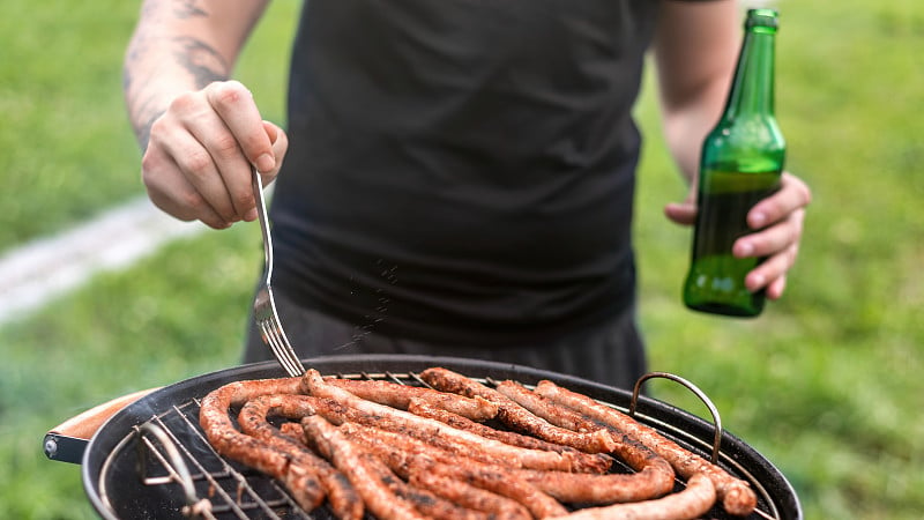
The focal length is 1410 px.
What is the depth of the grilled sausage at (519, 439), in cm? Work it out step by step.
Opposite edges: (407, 411), (615, 449)
Physical span ~ 12.9 cm
Span in the image = sqrt((615 - 407)**2 + (449 - 411)**2) = 211 px
Depth = focal length * physical span / span in the image = 1410 * 12.9 / 211 = 86.2 cm
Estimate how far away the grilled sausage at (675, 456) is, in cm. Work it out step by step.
Opposite edges: (534, 390), (752, 511)
Physical span ~ 15.0 cm
Span in the image = sqrt((752 - 534)**2 + (511 - 390)**2) = 249 px
Depth = focal length * physical span / span in the image = 1410 * 15.0 / 249 = 84.9 cm
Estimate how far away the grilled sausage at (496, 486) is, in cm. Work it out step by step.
Opposite edges: (430, 459), (565, 515)
Physical span ~ 8.2 cm
Span in the image = sqrt((565 - 430)**2 + (515 - 459)**2) = 146 px
Depth = focal length * physical span / span in the image = 1410 * 8.2 / 146 = 79.2 cm
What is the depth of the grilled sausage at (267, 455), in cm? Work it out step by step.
Opposite edges: (297, 379), (297, 503)
Physical span ~ 7.0 cm
Span in the image = 503 - 379 = 124 px
Depth = focal length * physical span / span in the image = 1410 * 7.0 / 124 = 79.6 cm
